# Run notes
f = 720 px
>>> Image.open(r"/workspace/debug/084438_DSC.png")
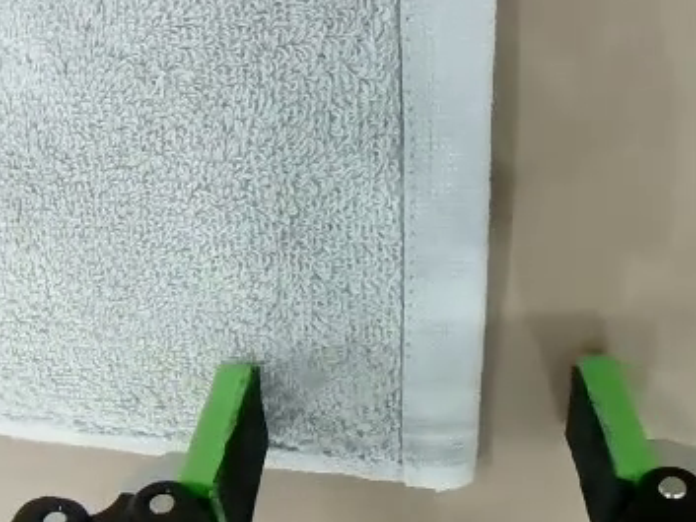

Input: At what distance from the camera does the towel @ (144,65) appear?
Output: around 13.1 cm
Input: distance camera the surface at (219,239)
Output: around 14.4 cm
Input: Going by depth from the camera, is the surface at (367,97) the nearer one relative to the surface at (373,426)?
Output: yep
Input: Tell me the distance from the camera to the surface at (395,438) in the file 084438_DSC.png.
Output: around 15.9 cm
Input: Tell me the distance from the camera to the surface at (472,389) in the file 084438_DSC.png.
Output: around 15.1 cm
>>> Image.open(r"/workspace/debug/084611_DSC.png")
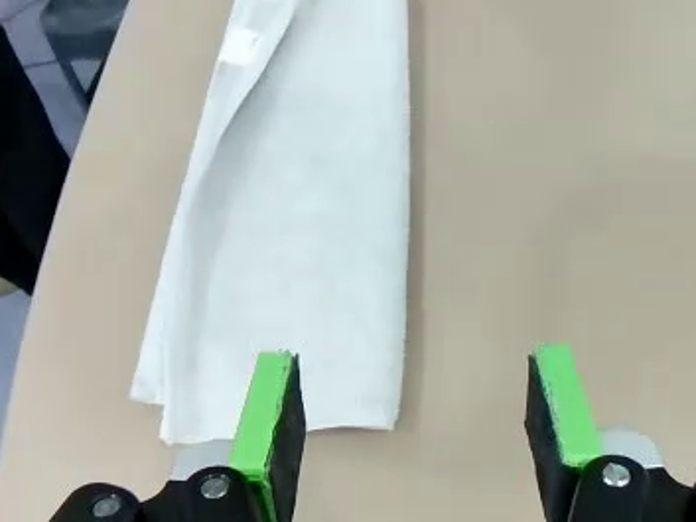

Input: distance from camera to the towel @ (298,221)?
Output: around 48.1 cm
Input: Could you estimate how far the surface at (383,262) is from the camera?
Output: around 45.6 cm
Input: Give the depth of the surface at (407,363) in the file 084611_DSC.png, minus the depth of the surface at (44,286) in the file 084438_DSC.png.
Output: 27.3 cm
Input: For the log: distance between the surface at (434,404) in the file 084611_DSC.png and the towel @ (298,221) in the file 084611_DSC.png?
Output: around 15.5 cm
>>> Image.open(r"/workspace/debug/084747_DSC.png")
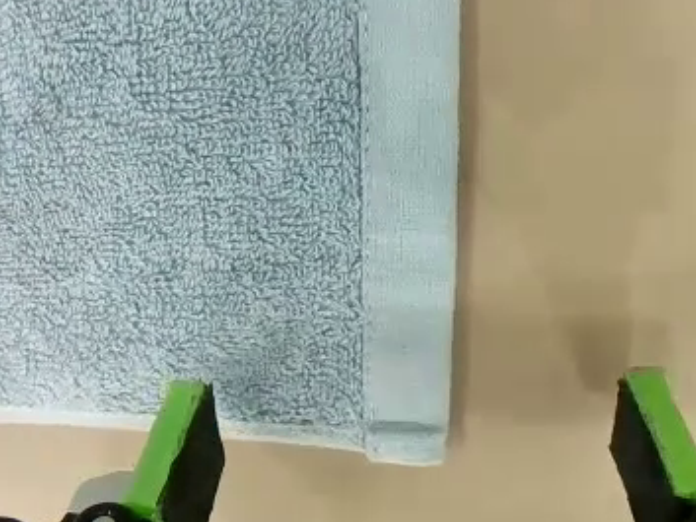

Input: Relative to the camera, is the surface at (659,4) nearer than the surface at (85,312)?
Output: yep
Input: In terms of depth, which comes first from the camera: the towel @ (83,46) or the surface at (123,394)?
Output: the towel @ (83,46)
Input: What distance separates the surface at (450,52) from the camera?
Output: around 12.3 cm
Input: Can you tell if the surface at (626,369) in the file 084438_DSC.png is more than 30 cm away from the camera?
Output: nope
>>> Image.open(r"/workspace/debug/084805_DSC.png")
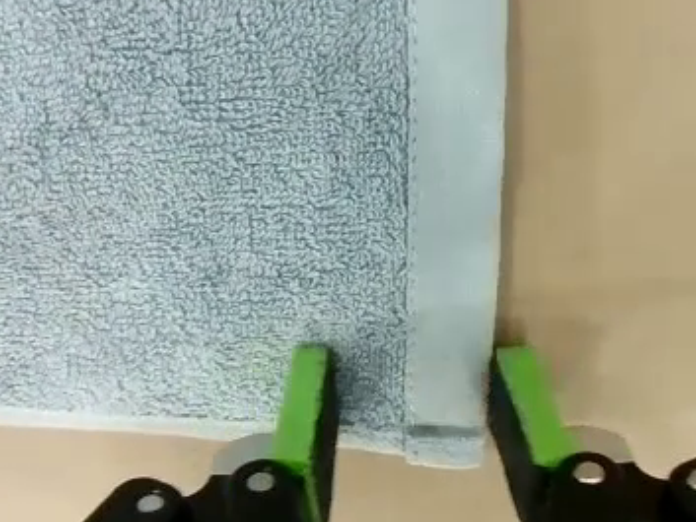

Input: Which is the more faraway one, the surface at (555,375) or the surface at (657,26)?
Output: the surface at (555,375)
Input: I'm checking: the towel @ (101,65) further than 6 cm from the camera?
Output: yep
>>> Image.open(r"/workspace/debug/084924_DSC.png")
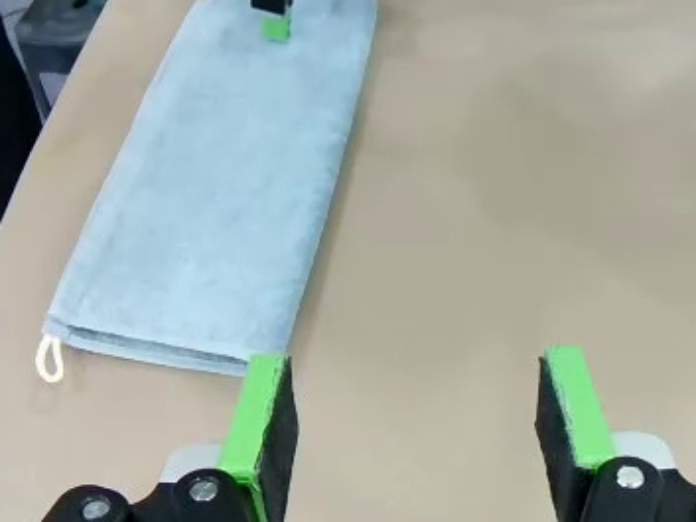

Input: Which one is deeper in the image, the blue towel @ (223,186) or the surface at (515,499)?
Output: the blue towel @ (223,186)
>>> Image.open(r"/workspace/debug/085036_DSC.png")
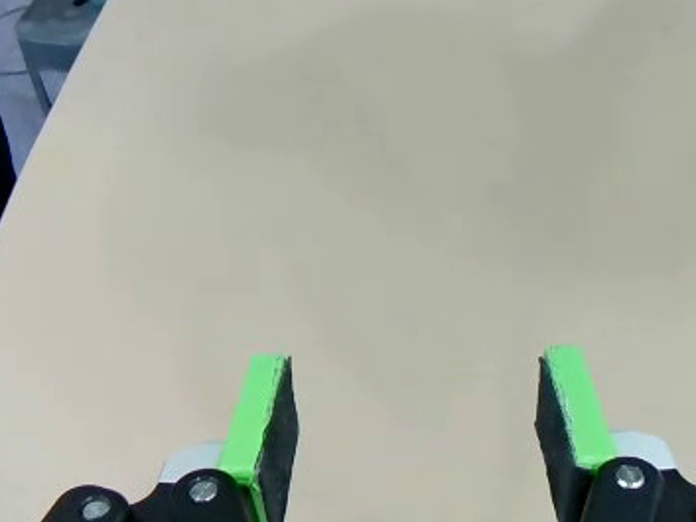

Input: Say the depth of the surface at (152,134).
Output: around 55.1 cm
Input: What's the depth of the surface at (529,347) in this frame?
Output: around 43.2 cm
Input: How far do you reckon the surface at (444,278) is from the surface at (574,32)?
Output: around 26.1 cm
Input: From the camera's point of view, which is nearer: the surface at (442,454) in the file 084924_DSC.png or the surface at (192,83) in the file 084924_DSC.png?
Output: the surface at (442,454) in the file 084924_DSC.png
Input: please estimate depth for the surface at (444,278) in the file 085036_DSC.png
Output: around 46.1 cm
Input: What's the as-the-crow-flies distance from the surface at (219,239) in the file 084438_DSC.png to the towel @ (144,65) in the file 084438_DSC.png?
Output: around 3.8 cm
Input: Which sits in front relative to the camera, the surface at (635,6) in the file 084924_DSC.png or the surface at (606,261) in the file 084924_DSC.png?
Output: the surface at (606,261) in the file 084924_DSC.png
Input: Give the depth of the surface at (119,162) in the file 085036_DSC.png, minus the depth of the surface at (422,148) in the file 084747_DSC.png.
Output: 40.9 cm
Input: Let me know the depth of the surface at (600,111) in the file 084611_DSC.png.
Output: around 47.1 cm
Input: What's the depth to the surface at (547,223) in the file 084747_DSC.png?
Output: around 13.5 cm
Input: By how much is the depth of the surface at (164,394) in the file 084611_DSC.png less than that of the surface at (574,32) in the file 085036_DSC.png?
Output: 11.2 cm
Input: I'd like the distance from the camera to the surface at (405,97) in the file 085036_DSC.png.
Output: around 54.2 cm
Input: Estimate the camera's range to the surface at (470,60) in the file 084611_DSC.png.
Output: around 51.2 cm
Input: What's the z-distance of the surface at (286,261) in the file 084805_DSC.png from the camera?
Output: around 14.8 cm
